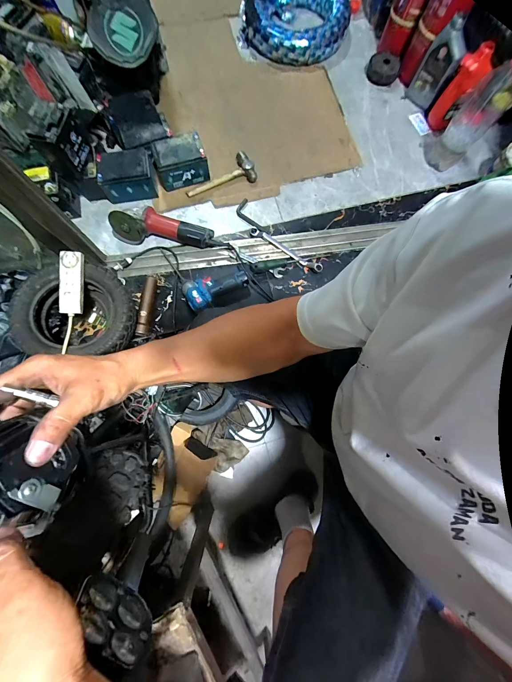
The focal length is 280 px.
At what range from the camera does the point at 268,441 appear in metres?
0.848

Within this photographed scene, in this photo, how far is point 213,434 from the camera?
32.02 inches

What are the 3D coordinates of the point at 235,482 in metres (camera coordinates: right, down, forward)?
(-0.059, 0.410, 0.815)

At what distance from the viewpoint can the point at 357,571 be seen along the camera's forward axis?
1.377 ft

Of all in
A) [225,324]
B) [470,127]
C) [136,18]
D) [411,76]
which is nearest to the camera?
[225,324]

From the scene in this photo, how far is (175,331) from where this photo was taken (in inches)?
32.85

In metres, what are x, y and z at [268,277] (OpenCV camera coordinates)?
(0.038, -0.195, 0.867)

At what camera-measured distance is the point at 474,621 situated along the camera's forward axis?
231 mm

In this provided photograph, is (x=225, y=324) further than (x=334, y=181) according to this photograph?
No

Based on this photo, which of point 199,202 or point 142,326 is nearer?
point 142,326

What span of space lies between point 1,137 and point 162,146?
0.387 metres

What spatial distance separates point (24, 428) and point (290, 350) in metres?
0.306

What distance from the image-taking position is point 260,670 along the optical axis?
23.34 inches

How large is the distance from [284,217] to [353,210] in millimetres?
231

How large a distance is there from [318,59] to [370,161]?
0.448 m

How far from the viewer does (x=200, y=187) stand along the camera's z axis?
91.2 centimetres

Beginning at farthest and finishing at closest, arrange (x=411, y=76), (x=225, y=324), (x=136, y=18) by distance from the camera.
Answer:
1. (x=411, y=76)
2. (x=136, y=18)
3. (x=225, y=324)

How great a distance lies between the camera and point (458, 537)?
22.2cm

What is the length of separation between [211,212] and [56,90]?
1.597 ft

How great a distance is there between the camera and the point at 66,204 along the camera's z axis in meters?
0.842

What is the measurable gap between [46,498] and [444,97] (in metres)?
1.403

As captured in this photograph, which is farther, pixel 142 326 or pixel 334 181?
pixel 334 181

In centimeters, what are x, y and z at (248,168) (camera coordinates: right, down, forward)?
(-2.4, -56.6, 92.2)
